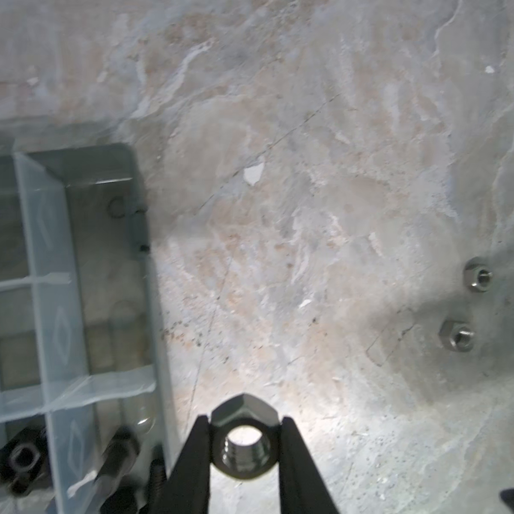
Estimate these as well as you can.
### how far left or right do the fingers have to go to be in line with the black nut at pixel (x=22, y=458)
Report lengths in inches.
Laterally, the black nut at pixel (x=22, y=458) lies away from the gripper tips by 6.0 inches left.

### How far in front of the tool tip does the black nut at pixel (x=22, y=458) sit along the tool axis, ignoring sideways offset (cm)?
Looking down the gripper's axis, the fingertips are behind the black nut at pixel (x=22, y=458) by 6.4 centimetres.

